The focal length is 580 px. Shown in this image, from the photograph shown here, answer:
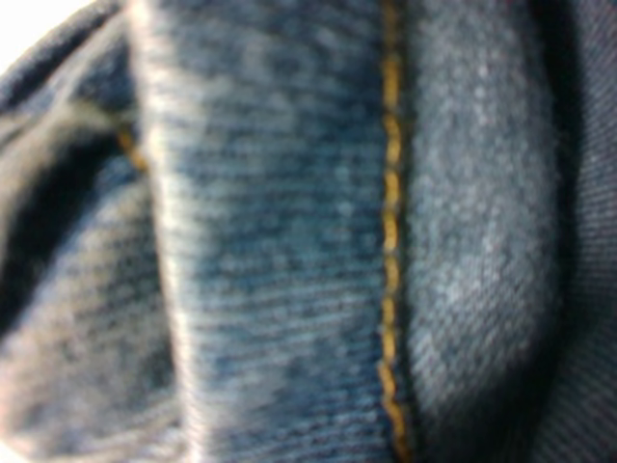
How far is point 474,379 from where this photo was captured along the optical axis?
0.291 ft

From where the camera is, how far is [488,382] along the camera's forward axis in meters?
0.089

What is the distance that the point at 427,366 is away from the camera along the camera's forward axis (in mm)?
87

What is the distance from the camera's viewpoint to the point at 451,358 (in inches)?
3.45
